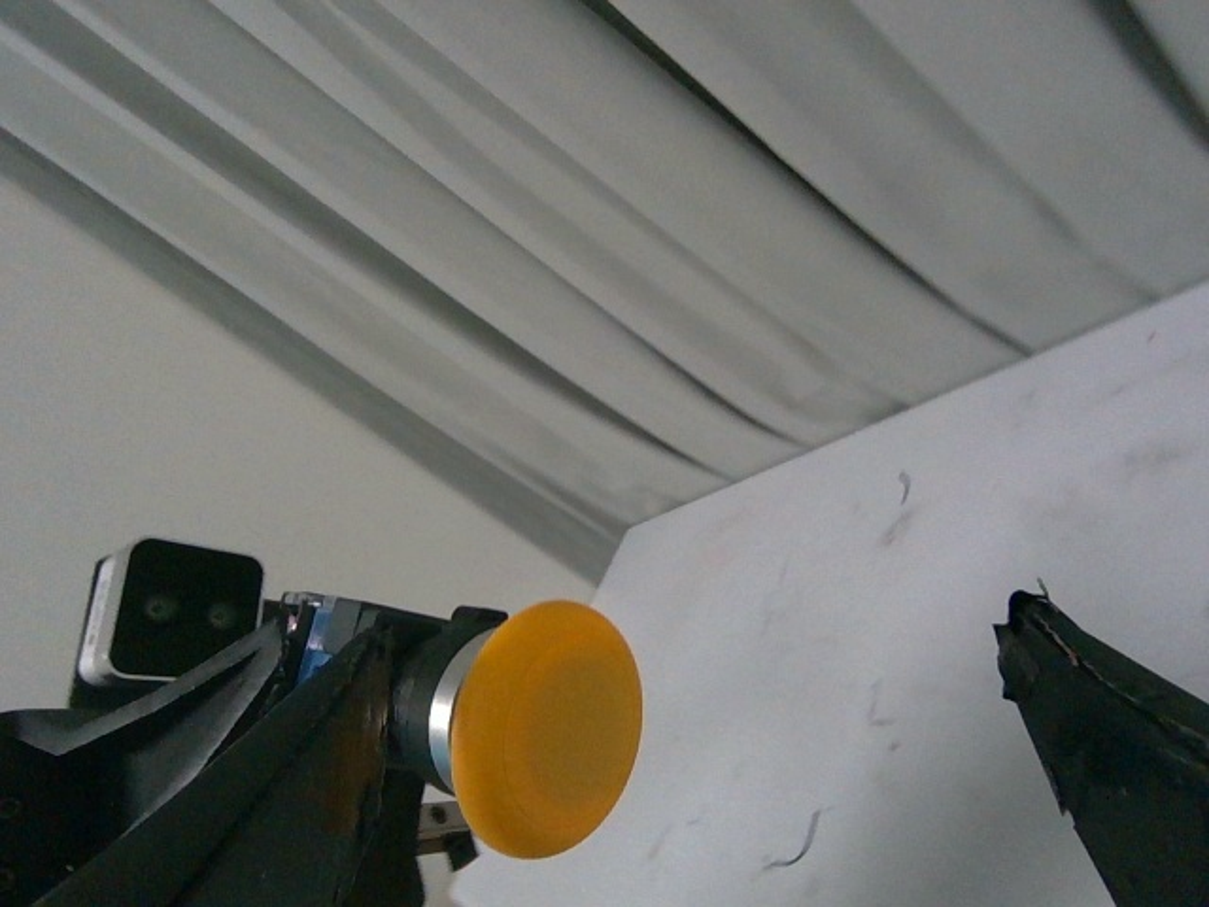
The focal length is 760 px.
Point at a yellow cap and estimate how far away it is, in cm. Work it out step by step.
Pixel: (548, 713)
Opposite edges: (545, 603), (545, 855)
Size in pixels = 855 − 603 = 252 px
Real size ≈ 3.9 cm
Distance = focal length × real size / size in pixels = 760 × 3.9 / 252 = 11.8 cm
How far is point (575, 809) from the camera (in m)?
0.120
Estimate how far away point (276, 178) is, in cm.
64.8
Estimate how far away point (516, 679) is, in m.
0.117
